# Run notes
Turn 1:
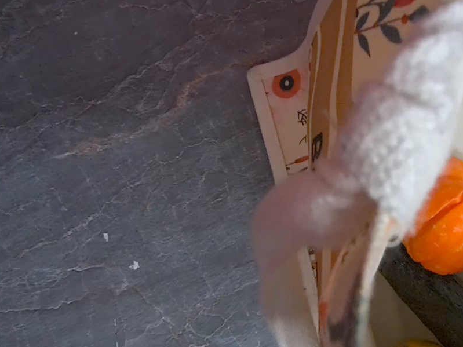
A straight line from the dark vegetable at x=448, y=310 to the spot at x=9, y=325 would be 30.8 cm long.
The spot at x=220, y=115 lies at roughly 33.7 cm from the camera.
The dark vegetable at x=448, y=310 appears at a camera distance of 23.2 cm.
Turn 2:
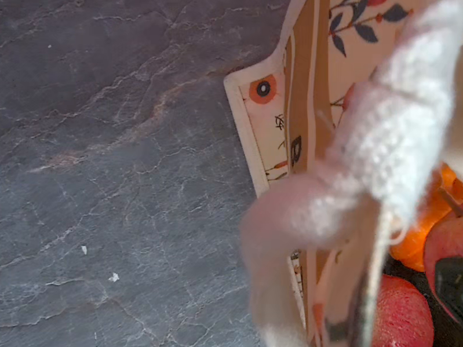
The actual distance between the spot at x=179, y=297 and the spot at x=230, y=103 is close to 14.9 cm.
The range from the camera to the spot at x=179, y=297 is 32.1 cm.
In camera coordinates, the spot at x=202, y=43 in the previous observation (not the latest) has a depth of 34.7 cm.
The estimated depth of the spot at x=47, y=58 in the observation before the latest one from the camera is 35.8 cm.
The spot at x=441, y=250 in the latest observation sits 14.6 cm from the camera.
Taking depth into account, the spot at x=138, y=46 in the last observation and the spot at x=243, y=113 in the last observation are 9.9 cm apart.
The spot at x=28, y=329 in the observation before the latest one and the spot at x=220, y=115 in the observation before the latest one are 19.7 cm apart.
